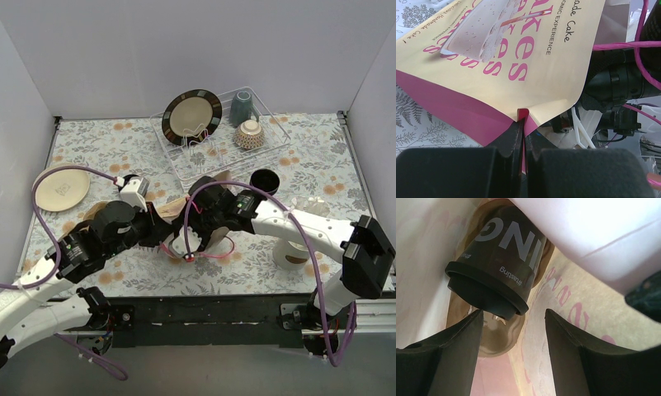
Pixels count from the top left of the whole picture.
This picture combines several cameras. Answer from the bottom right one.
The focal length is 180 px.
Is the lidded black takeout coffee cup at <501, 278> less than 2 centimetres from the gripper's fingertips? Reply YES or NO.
NO
